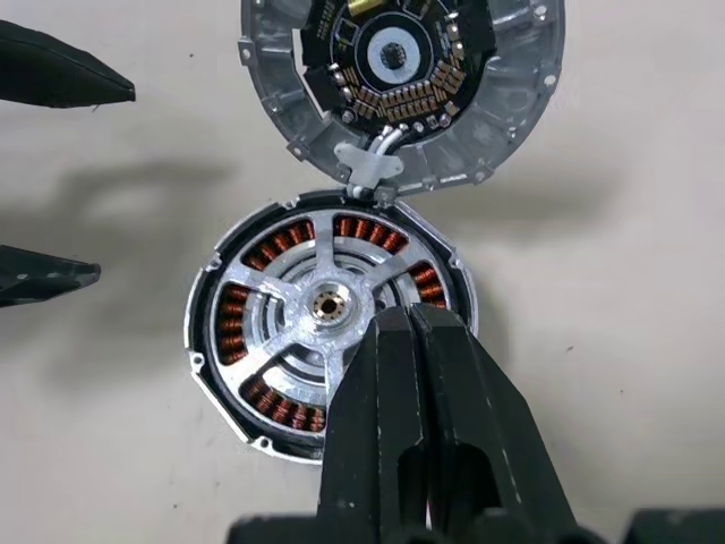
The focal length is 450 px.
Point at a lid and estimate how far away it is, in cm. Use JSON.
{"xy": [406, 96], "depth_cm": 13.4}
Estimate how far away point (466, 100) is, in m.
0.132
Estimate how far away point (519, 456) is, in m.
0.061
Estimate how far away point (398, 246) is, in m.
0.148
